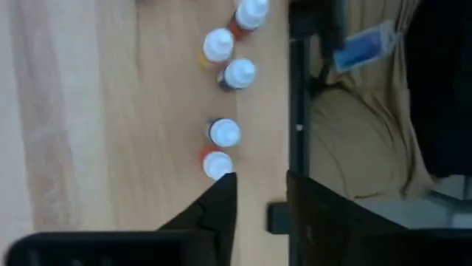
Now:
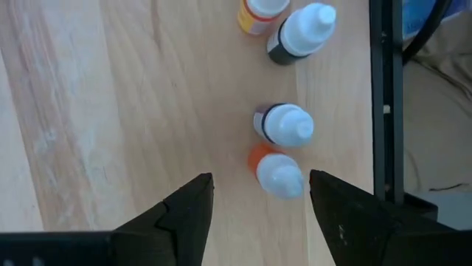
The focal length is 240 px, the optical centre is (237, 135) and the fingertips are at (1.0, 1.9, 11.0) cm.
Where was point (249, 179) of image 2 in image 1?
[197, 168]
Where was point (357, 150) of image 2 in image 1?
[276, 153]
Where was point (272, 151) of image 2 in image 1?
[214, 149]
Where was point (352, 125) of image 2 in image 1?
[274, 136]
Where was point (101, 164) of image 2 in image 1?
[86, 154]
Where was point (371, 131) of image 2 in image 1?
[287, 140]
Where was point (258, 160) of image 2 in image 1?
[204, 155]
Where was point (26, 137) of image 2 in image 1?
[25, 128]
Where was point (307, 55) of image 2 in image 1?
[241, 88]
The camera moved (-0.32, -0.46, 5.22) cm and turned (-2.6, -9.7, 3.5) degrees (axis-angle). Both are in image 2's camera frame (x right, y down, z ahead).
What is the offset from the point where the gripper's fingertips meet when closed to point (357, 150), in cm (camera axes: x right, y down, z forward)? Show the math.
In image 1: (276, 153)
Lens distortion: small
Without the rotation = (276, 153) rotated by (2.6, 9.7, -3.5) degrees = (320, 139)
Disparity in x = 320 - 357 = -37 px
Pixels from centre = 320 - 237 = 83 px
Depth = (focal length * move right - pixels from centre * move ahead) / disparity = (240 * (-0.32) - 83 * 5.22) / (-37) = (-76.8 - 433.26) / (-37) = -510.06 / (-37) = 13.8 cm
Right of the camera = (x - centre x) * depth / focal length = (357 - 237) * 13.8 / 240 = 6.9 cm
Down from the camera = (y - centre y) * depth / focal length = (150 - 135) * 13.8 / 240 = 0.9 cm
From the fingertips = (right, down, depth) - fingertips = (6.9, 0.9, 13.8) - (1.0, 1.9, 11.0) = (5.9, -1.0, 2.8) cm
Between the fingers? no
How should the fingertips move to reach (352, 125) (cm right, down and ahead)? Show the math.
In image 1: (274, 136)
Lens distortion: small
Without the rotation = (274, 136) rotated by (2.6, 9.7, -3.5) degrees = (317, 121)
Disparity in x = 317 - 352 = -35 px
Pixels from centre = 317 - 237 = 80 px
Depth = (focal length * move right - pixels from centre * move ahead) / disparity = (240 * (-0.32) - 80 * 5.22) / (-35) = (-76.8 - 417.6) / (-35) = -494.4 / (-35) = 14.1 cm
Right of the camera = (x - centre x) * depth / focal length = (352 - 237) * 14.1 / 240 = 6.8 cm
Down from the camera = (y - centre y) * depth / focal length = (125 - 135) * 14.1 / 240 = -0.6 cm
From the fingertips = (right, down, depth) - fingertips = (6.8, -0.6, 14.1) - (1.0, 1.9, 11.0) = (5.8, -2.5, 3.1) cm
Between the fingers? no
